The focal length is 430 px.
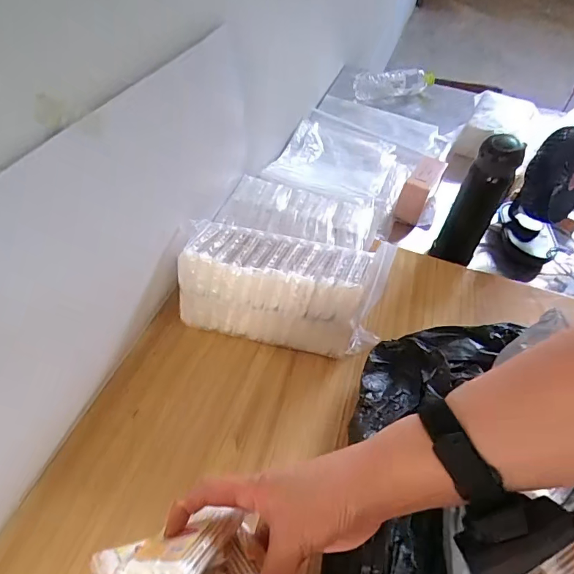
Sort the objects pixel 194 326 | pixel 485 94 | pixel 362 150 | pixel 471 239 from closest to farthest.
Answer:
1. pixel 194 326
2. pixel 471 239
3. pixel 362 150
4. pixel 485 94

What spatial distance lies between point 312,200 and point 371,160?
31.8cm

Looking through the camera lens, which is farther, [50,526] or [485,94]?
[485,94]

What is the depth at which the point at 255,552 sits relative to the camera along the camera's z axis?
0.314m

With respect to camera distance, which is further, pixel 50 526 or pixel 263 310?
pixel 263 310

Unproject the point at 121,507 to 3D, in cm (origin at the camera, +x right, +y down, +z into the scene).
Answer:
(-15.5, 20.6, 40.0)

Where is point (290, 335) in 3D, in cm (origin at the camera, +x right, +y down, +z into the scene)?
(0.4, 5.7, 50.2)

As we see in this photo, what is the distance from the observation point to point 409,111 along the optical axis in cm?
110.5

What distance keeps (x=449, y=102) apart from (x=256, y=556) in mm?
1223

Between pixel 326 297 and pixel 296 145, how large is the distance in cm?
53.8

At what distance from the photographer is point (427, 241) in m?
1.270

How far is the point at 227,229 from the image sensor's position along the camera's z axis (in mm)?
490

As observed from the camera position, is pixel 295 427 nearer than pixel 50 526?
No

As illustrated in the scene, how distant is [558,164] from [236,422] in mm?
604

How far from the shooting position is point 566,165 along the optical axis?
0.644 m

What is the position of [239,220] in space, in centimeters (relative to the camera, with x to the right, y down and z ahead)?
(-6.3, -8.9, 57.3)

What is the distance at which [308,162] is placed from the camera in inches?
33.35

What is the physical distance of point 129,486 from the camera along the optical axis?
41.0cm

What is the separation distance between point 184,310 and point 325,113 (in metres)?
0.698

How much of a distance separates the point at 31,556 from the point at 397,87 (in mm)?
1259

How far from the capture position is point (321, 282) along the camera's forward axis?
44.3 cm

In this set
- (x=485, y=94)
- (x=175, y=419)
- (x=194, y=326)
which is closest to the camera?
(x=175, y=419)

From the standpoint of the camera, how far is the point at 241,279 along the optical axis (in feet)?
1.486
